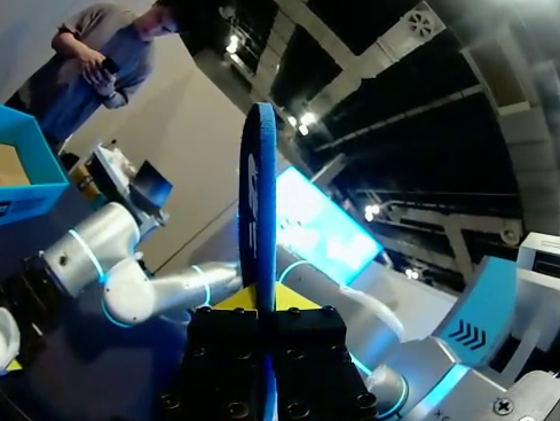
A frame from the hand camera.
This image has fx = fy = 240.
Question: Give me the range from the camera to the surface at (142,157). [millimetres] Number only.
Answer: 2142

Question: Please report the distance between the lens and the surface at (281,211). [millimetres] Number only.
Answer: 1922

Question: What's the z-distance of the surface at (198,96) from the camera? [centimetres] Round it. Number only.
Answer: 224

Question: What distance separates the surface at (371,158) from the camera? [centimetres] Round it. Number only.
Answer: 602

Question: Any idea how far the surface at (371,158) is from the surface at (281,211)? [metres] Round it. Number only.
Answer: 4.95

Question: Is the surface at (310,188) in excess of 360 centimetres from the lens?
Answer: Nope.

